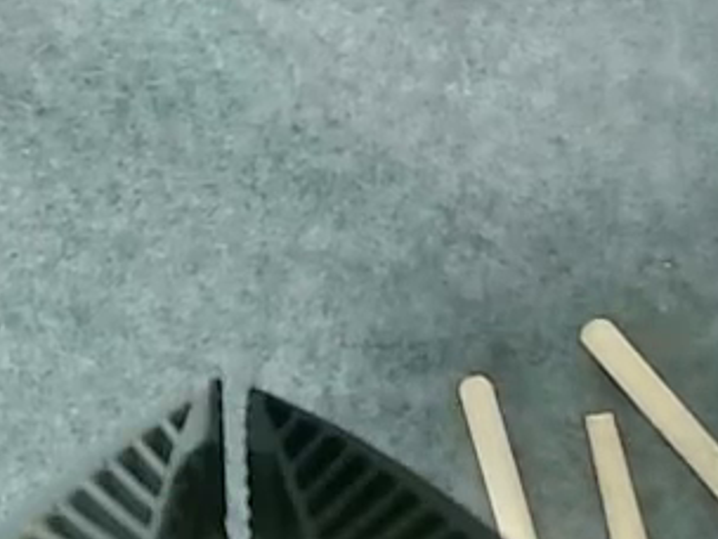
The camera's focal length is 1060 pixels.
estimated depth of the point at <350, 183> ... 19.0 cm
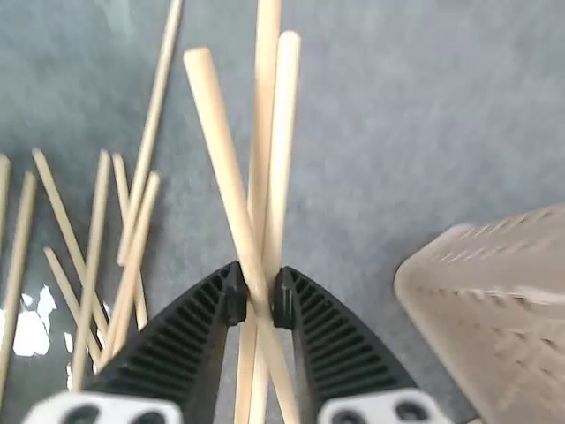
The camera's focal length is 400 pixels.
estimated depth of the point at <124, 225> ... 25.9 cm
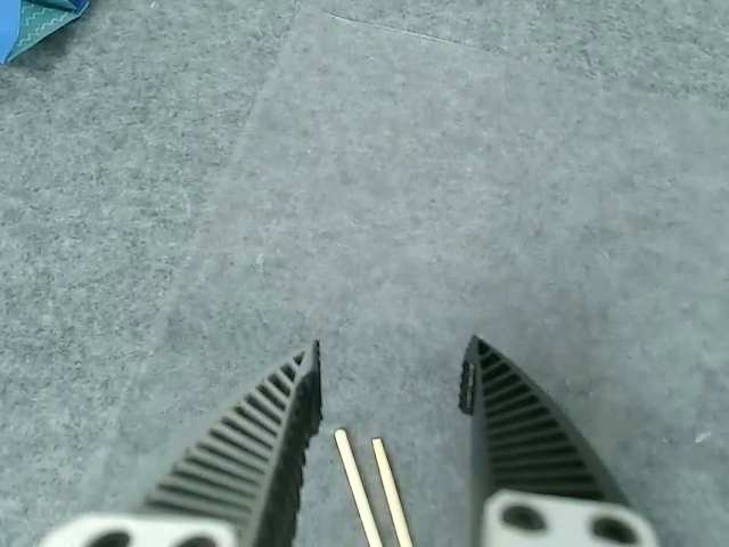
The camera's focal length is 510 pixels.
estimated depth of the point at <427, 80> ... 34.3 cm
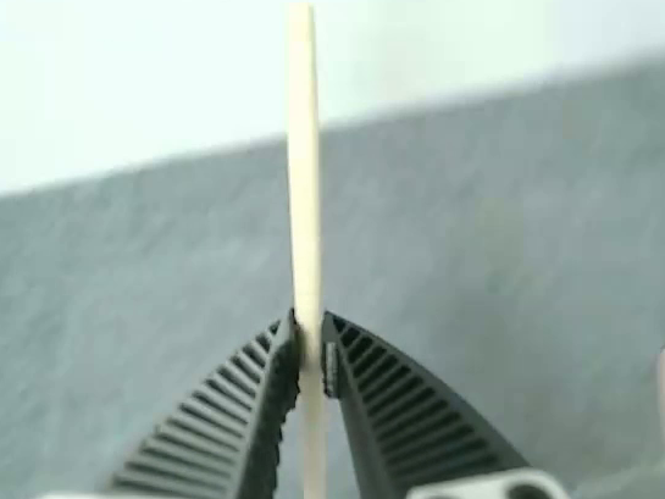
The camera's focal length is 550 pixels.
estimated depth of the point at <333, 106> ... 45.3 cm
